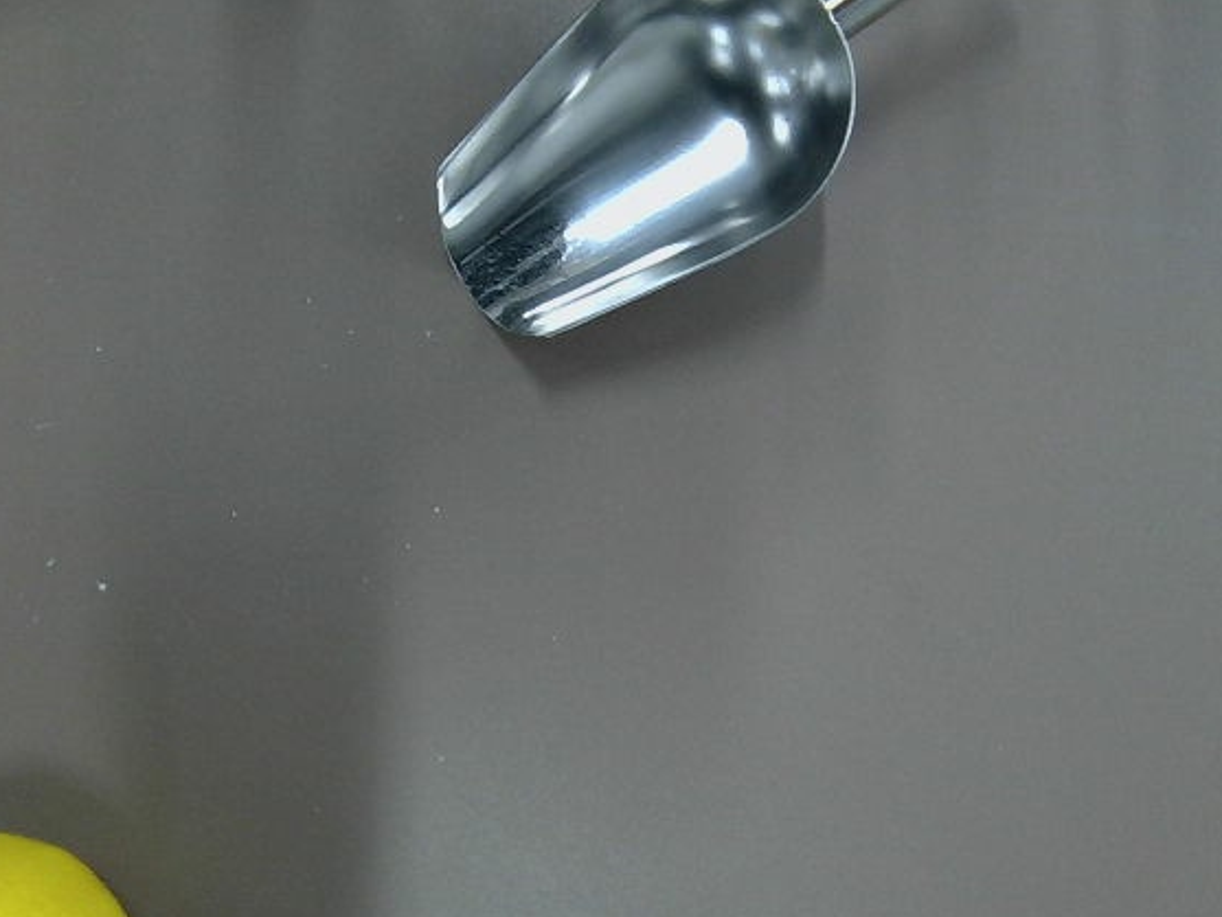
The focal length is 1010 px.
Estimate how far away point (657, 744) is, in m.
0.360
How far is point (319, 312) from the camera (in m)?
0.360
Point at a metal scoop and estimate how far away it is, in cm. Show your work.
Position in the image: (681, 123)
Opposite edges: (592, 9), (795, 212)
Size in pixels = sqrt((795 - 592)^2 + (212 - 9)^2) = 287 px
Physical size: about 9.5 cm
Distance from the camera = focal length * physical size / size in pixels = 1010 * 9.5 / 287 = 33.4 cm
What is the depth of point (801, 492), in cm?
36.6
